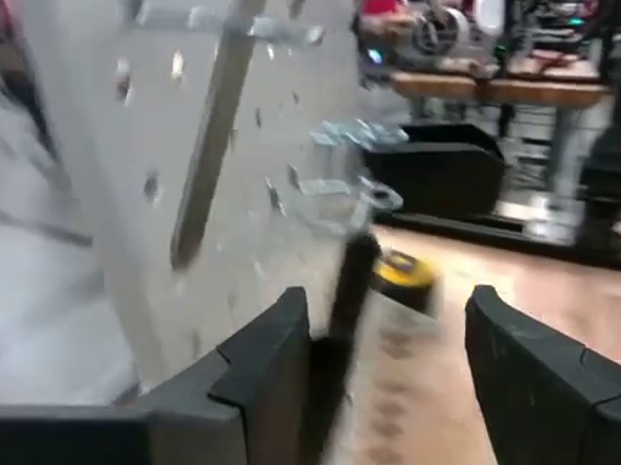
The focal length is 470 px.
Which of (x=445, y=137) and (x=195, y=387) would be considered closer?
(x=195, y=387)

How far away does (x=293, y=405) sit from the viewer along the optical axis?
86mm

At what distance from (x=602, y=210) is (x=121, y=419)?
26.50 inches

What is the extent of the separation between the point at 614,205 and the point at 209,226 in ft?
1.964

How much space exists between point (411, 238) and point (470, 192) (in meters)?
0.376

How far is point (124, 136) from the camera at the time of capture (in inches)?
4.26

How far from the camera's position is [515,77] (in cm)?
186.4

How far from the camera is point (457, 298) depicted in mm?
554

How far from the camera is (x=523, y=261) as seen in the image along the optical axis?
2.041 feet

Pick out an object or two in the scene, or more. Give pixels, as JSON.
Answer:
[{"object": "pliers", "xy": [343, 346]}]

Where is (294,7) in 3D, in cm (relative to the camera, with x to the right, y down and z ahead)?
(-0.7, -10.6, 22.0)

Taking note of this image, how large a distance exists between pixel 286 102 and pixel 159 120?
100 millimetres

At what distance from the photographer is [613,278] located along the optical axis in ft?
1.859

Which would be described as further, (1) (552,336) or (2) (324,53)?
(2) (324,53)

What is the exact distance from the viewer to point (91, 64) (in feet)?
0.326

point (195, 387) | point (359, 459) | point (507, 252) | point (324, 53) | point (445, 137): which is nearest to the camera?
point (195, 387)

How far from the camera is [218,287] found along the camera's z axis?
0.492 ft

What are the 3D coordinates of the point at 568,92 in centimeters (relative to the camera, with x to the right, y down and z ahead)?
(100.4, -54.4, 172.8)
